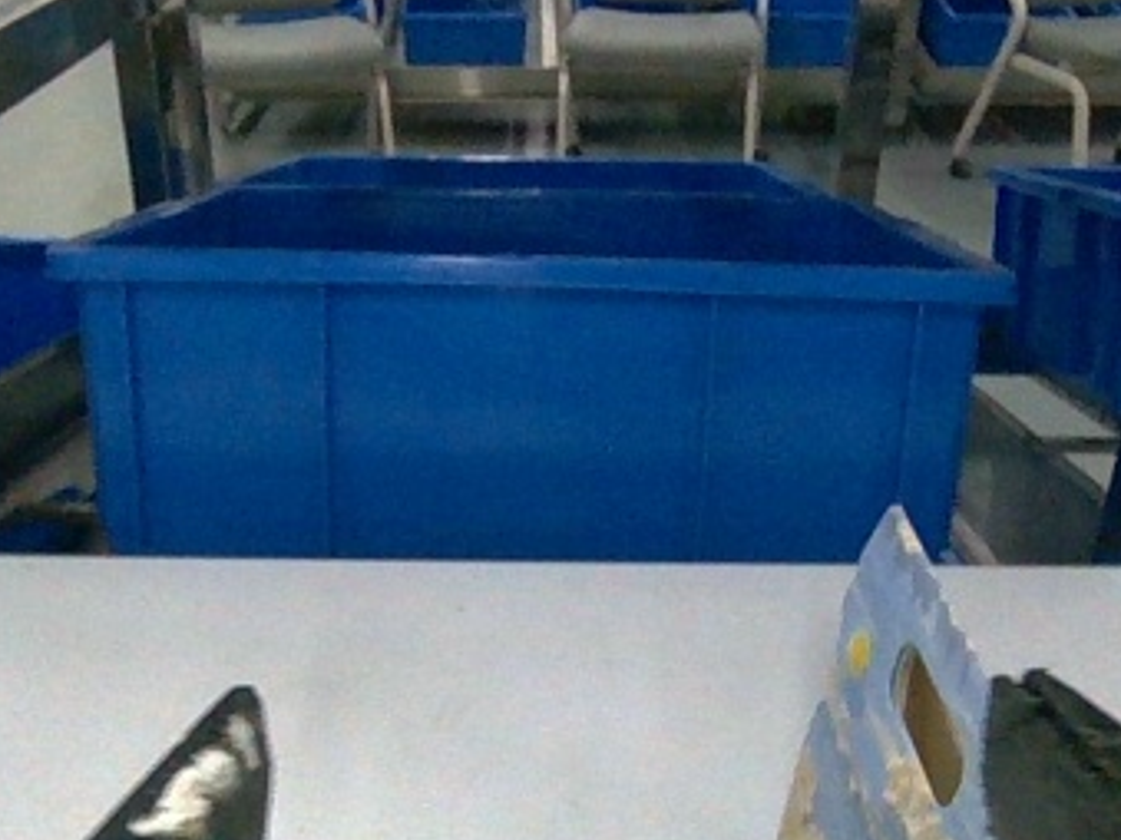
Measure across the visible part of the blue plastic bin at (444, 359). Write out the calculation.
Physical span ≈ 44.7 cm
Edge pixels: (86, 355), (972, 365)
Span in the image = sqrt((972 - 86)^2 + (365 - 355)^2) = 886 px
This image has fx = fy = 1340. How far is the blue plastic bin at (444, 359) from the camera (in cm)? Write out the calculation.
Distance = focal length * physical span / span in the image = 1340 * 44.7 / 886 = 67.6 cm
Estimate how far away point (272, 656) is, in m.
0.563
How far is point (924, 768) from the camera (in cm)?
32.3
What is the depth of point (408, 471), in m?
0.687
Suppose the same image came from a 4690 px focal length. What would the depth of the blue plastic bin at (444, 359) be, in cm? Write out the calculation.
Distance = focal length * physical span / span in the image = 4690 * 44.7 / 886 = 236.6 cm
